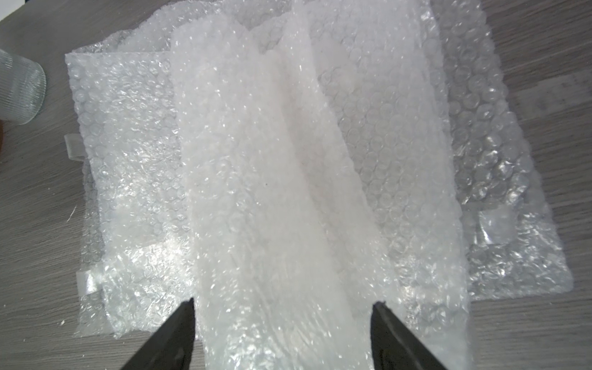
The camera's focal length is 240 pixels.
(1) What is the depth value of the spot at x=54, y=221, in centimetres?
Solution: 30.1 cm
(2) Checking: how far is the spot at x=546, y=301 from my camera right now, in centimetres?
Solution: 15.5 cm
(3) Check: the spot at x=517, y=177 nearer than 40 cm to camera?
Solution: Yep
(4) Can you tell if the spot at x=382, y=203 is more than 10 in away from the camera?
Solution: Nope
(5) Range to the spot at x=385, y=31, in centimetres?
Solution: 16.9 cm
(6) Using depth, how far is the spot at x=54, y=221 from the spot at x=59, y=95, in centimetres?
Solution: 16.3 cm
